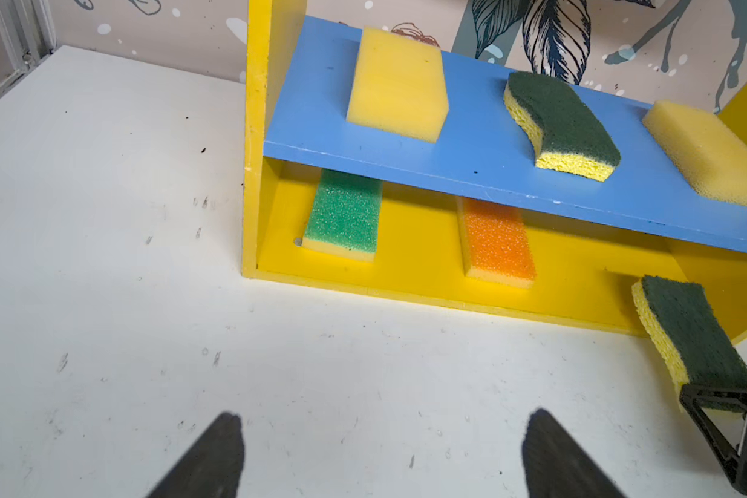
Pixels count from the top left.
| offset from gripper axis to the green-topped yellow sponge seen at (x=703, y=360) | 27.9 cm right, 18.7 cm down |
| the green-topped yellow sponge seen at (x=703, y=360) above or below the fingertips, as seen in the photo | above |
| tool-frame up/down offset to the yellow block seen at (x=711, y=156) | 4.3 cm down |
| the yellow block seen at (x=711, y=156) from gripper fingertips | 39.5 cm |
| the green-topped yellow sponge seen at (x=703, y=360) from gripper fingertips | 38.5 cm |
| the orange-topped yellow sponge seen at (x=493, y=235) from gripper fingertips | 35.1 cm |
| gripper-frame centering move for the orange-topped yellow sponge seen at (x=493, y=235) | 12.2 cm right, 13.8 cm down |
